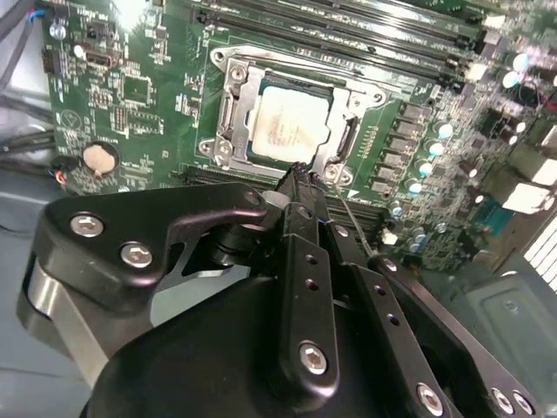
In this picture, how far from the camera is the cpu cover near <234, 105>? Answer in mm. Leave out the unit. 201
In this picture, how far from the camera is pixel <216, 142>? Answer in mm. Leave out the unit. 215
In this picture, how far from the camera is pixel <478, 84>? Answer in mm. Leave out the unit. 197
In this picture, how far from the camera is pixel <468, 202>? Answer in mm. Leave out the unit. 241
